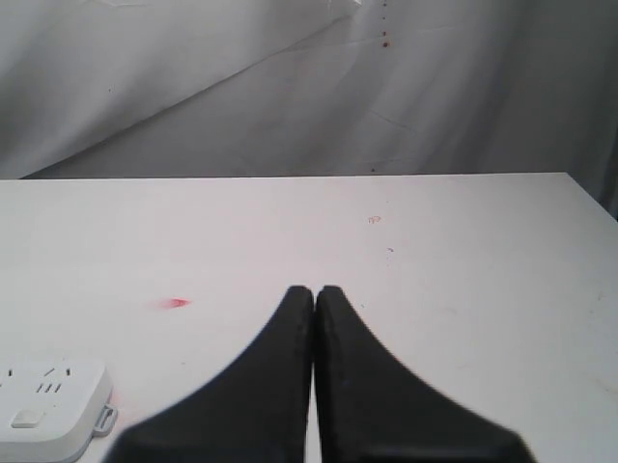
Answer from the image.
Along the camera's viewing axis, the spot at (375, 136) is 95.1 cm out.
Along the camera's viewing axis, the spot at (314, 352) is 10.4 cm out.
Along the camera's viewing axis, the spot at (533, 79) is 89.0 cm out.
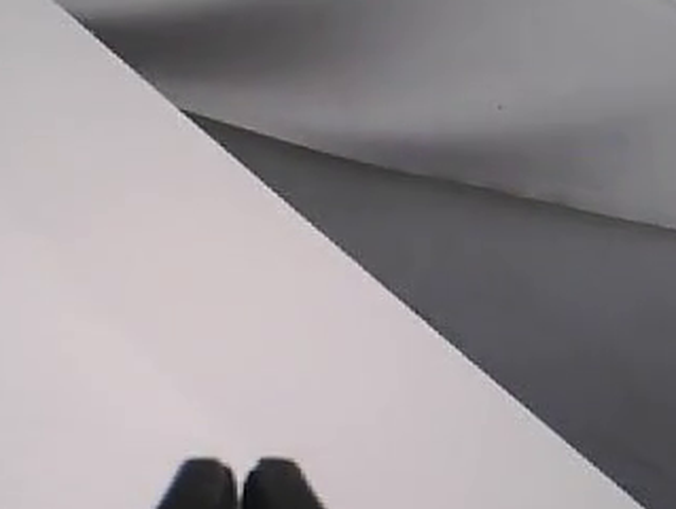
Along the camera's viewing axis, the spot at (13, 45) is 76.8 cm out.
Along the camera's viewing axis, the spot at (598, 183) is 92.3 cm out.
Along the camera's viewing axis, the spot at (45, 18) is 82.7 cm out.
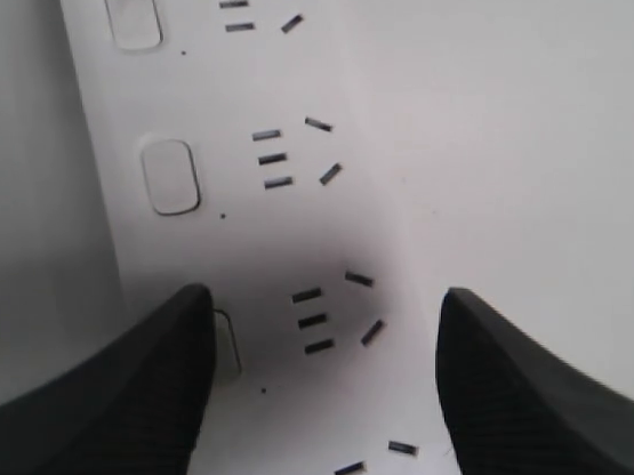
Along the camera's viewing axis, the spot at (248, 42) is 14.2 cm out.
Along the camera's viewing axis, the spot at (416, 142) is 18.1 cm out.
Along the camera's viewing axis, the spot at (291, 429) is 13.6 cm out.
